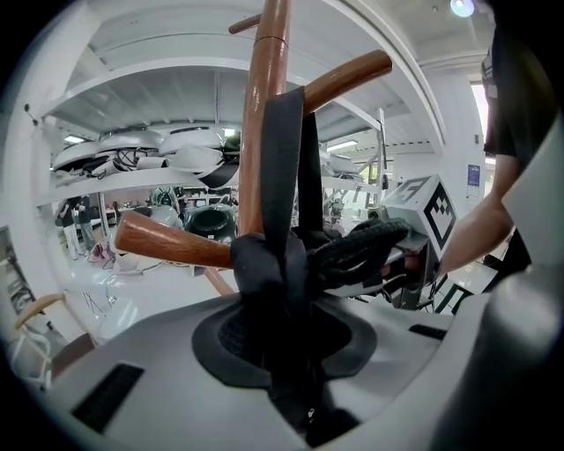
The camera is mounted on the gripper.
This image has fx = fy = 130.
**Question:** distance camera the black backpack seen at (264, 263)
**Answer:** Maybe 8 cm.

**Question:** Need depth of pixel (257, 168) from the camera.
**Answer:** Roughly 9 cm.

**Question:** depth from camera for pixel (266, 264)
**Answer:** I'd say 8 cm.

**Question:** Could you estimate how far pixel (281, 147) is from the camera?
**Answer:** Maybe 8 cm.

**Question:** Please identify which of pixel (281, 135) and pixel (388, 151) is nearest the camera.
**Answer:** Looks like pixel (281, 135).

**Question:** What's the camera depth reading for pixel (276, 149)?
**Answer:** Roughly 8 cm from the viewpoint.

**Question:** what depth is pixel (286, 168) at
**Answer:** Its depth is about 8 cm.

